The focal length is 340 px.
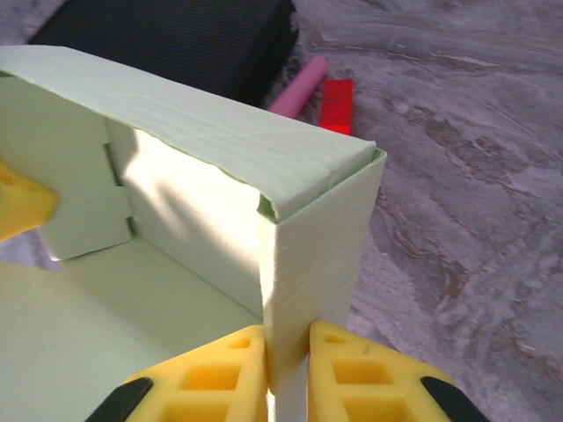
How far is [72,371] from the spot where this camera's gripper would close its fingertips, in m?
0.11

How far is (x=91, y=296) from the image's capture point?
17.5 centimetres

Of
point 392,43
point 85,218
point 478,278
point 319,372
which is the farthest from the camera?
point 392,43

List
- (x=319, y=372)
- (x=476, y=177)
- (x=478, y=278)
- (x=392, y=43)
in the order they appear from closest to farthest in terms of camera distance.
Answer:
1. (x=319, y=372)
2. (x=478, y=278)
3. (x=476, y=177)
4. (x=392, y=43)

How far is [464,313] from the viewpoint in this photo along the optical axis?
27.0 centimetres

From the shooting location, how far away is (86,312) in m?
0.17

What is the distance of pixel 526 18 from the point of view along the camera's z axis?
1.241 feet

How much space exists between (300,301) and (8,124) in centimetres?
15.1

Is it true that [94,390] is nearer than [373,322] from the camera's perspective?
Yes

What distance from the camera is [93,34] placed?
395mm

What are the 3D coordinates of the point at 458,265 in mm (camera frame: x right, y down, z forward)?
(147, 46, 285)

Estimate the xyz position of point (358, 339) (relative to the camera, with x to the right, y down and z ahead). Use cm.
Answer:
(1.8, 3.0, 8.0)

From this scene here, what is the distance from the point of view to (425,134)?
341 millimetres

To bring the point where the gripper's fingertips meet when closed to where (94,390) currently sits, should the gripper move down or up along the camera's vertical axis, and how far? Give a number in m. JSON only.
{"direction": "down", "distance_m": 0.040}

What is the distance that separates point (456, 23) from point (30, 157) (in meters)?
0.44

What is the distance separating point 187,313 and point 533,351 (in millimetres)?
252

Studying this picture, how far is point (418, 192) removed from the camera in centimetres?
31.8

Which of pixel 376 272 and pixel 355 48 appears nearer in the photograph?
pixel 376 272

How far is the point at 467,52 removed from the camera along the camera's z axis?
373mm

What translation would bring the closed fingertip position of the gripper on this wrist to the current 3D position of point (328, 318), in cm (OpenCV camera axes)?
(1.3, -0.3, 0.9)

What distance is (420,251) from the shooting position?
296 mm

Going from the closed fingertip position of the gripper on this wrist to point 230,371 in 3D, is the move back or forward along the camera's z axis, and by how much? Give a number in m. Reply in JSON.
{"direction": "back", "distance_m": 0.022}

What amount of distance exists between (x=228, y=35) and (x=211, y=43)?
0.062 ft

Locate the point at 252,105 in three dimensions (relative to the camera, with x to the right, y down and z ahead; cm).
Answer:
(-3.2, -11.4, 36.8)

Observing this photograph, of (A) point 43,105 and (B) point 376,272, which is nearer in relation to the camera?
(A) point 43,105

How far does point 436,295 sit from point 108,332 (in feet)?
0.79

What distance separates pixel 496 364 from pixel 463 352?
0.076 ft
